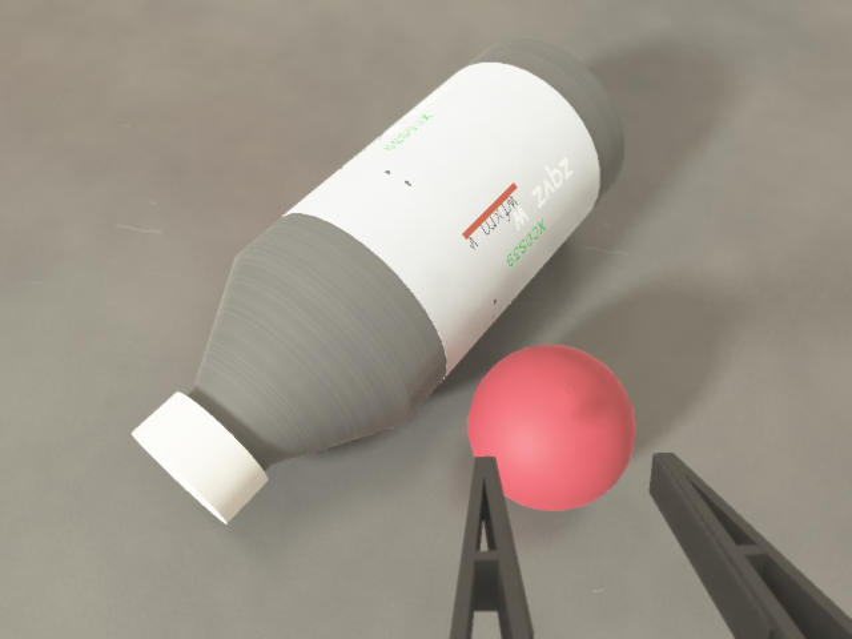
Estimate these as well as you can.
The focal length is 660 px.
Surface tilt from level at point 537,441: 37°
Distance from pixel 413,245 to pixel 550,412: 2.0 inches
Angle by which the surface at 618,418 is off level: 39°
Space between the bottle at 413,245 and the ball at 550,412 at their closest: 0.3 inches
